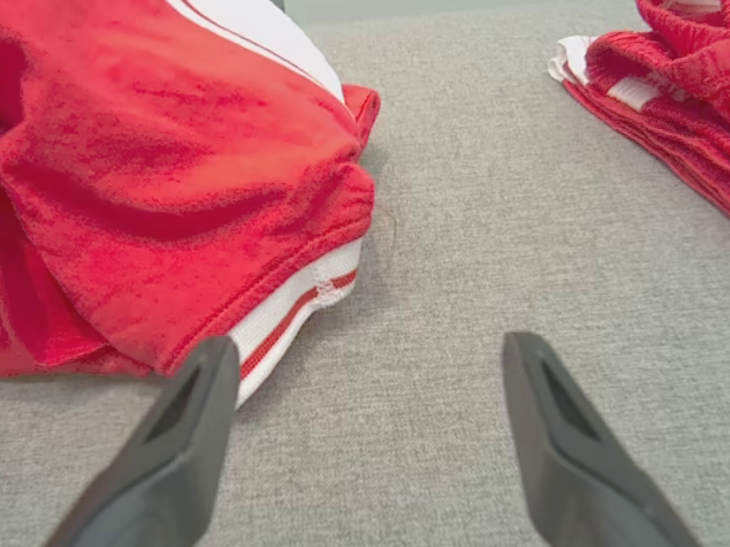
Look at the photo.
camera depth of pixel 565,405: 0.092m
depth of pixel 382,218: 0.252m
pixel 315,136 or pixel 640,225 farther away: Pixel 640,225
